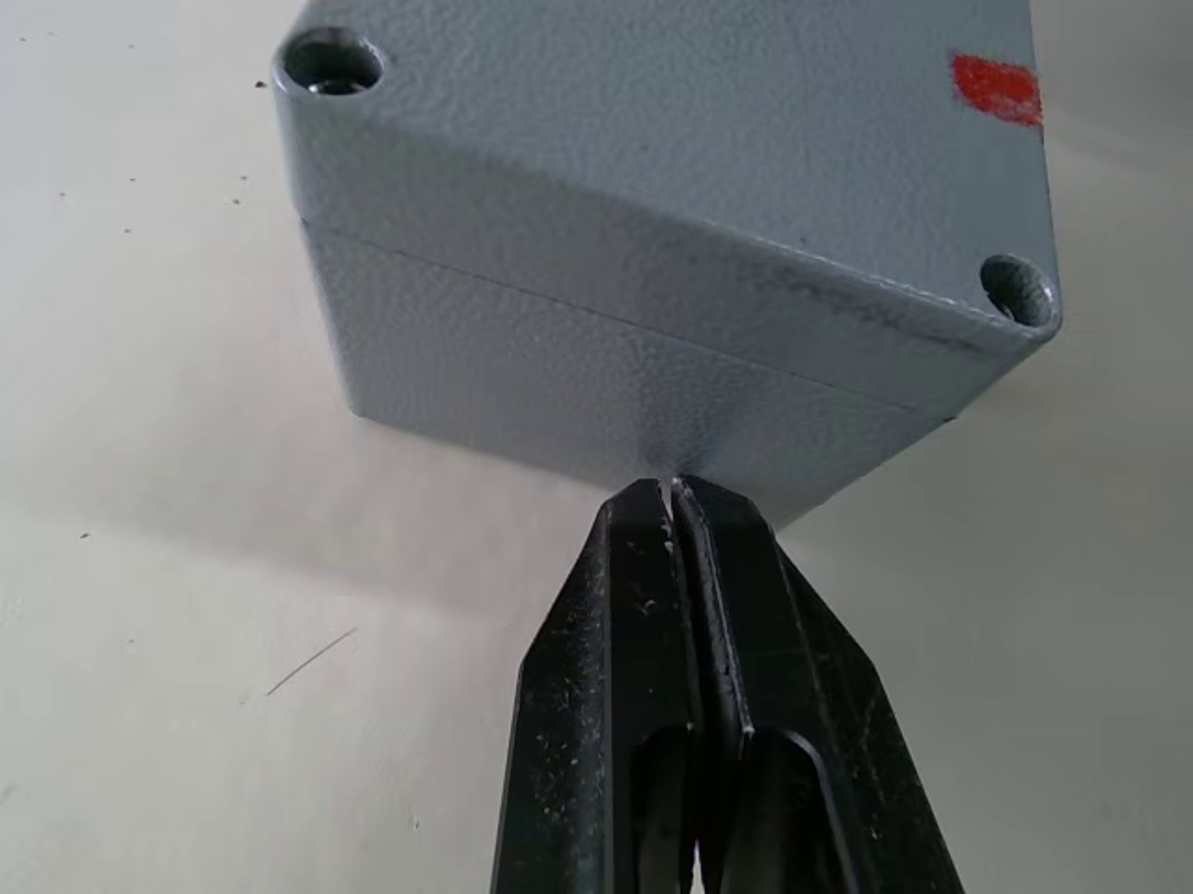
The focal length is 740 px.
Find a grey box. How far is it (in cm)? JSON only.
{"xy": [731, 243], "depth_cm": 6.0}
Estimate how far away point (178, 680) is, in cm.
9.2
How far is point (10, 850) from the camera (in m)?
0.082
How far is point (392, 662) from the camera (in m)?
0.098
